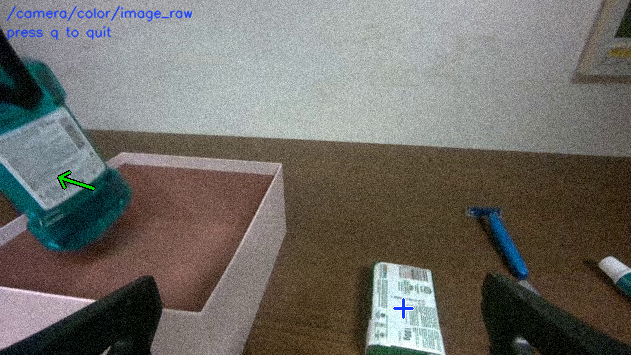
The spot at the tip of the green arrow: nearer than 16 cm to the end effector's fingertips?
No
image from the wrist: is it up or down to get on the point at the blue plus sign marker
Down
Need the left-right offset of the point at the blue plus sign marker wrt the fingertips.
Right by 7.4 cm
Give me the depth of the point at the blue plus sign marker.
26.1 cm
